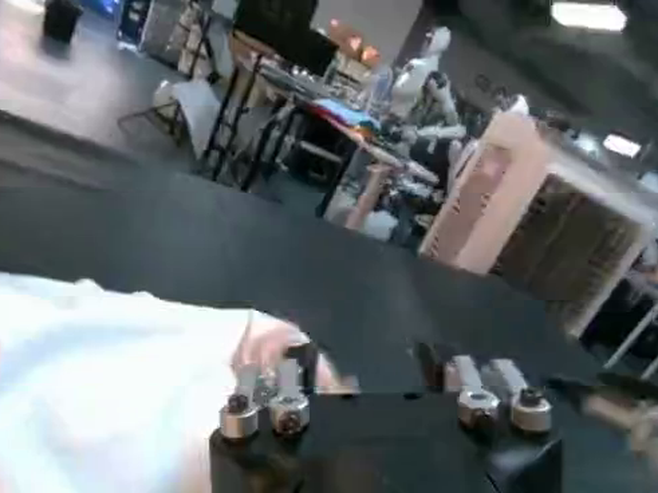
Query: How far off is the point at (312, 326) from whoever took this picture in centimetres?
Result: approx. 39cm
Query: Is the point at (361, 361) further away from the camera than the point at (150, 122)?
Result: no
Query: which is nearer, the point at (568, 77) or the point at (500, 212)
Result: the point at (500, 212)
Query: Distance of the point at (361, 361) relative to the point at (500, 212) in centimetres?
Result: approx. 120cm
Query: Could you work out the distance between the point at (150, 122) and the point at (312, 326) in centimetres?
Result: approx. 342cm
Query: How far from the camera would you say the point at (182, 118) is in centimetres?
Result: approx. 360cm
